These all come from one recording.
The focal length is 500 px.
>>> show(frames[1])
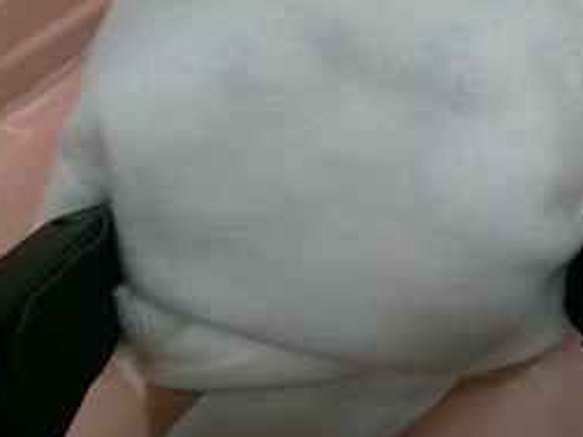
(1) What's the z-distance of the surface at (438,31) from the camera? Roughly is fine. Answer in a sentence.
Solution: It's 8 cm away.
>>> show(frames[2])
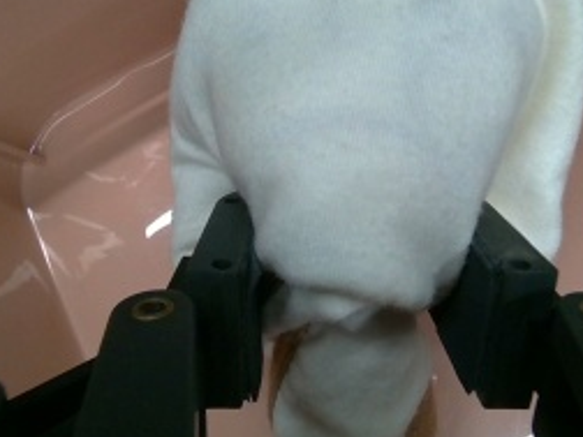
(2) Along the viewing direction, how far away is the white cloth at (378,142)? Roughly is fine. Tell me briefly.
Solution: Approximately 8 cm.
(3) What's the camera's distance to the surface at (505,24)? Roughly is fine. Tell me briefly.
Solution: 8 cm, roughly.
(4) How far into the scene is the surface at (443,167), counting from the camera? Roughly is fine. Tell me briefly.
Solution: Close to 8 cm.
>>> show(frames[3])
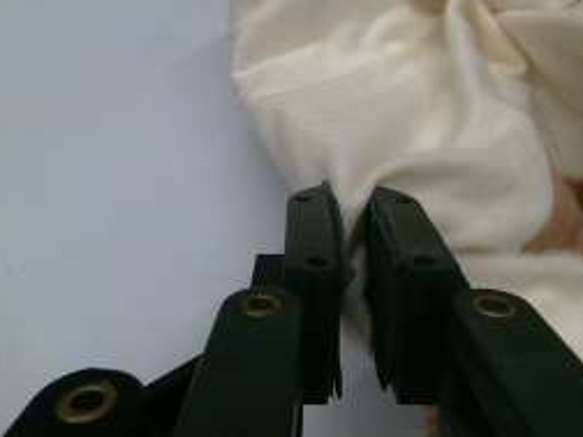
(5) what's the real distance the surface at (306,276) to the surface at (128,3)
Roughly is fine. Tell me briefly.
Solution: 20 cm or so.
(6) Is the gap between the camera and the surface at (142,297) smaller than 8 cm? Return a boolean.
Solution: False
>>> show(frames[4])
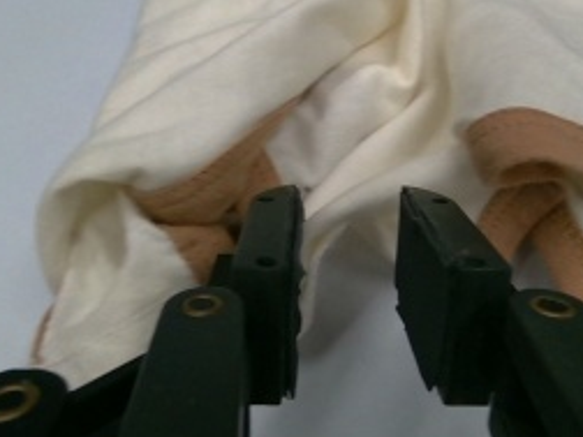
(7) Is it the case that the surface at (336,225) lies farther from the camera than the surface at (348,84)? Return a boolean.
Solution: False
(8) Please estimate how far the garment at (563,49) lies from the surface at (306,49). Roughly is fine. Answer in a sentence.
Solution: I'd say 6 cm.
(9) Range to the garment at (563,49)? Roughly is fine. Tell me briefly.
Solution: Around 12 cm.
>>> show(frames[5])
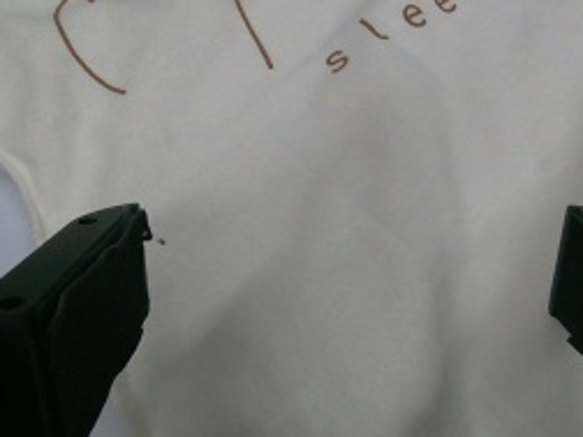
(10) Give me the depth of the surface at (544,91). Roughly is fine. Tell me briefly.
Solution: About 14 cm.
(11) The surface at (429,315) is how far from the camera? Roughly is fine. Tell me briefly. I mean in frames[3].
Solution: Maybe 8 cm.
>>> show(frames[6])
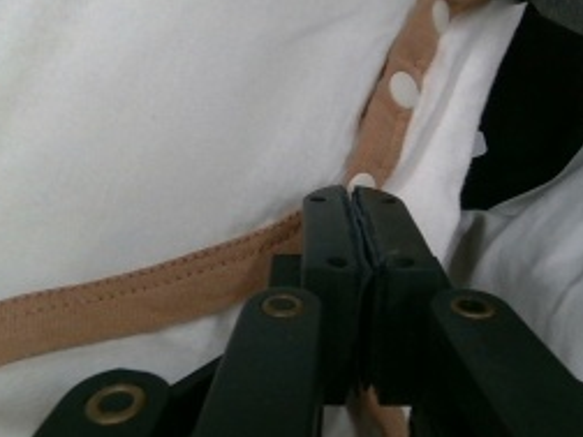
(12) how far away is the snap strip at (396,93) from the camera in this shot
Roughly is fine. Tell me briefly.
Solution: Around 12 cm.
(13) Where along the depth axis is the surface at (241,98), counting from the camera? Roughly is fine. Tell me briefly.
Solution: Roughly 13 cm.
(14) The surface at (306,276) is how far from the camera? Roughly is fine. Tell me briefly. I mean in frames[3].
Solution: 8 cm.
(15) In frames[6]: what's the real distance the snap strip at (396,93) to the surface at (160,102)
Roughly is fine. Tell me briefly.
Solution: About 6 cm apart.
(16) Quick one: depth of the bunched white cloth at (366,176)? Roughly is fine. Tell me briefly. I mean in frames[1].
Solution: Around 7 cm.
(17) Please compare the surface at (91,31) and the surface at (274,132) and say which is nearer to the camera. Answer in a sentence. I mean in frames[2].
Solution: The nearer one is the surface at (274,132).
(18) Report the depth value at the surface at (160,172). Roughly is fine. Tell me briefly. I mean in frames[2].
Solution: Looks like 16 cm.
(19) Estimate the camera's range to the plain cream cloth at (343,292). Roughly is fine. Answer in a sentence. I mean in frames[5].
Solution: It's roughly 12 cm from the lens.
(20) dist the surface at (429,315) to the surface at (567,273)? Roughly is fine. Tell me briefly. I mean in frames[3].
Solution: About 5 cm.
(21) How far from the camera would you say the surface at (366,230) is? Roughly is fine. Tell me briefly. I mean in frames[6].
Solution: 9 cm or so.
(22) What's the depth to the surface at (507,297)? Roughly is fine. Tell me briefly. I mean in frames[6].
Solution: Roughly 16 cm from the viewpoint.
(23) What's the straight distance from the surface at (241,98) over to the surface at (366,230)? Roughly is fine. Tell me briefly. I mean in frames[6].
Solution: ~5 cm
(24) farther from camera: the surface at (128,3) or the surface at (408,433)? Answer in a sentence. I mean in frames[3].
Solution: The surface at (128,3) is the farther one.
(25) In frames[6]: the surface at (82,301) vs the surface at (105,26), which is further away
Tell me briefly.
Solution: The surface at (105,26).
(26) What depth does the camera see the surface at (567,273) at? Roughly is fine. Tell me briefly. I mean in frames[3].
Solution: Somewhere near 10 cm.
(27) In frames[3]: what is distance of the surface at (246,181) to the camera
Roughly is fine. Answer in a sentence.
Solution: The surface at (246,181) sits about 17 cm away.
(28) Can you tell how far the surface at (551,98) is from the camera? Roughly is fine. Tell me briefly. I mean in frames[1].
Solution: Maybe 8 cm.
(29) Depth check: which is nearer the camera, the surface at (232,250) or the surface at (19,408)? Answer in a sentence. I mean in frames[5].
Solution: It's the surface at (19,408).
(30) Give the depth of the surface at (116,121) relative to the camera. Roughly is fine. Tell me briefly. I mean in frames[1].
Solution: 8 cm.
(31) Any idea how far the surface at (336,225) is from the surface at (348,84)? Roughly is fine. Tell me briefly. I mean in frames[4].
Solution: Best guess: 4 cm.
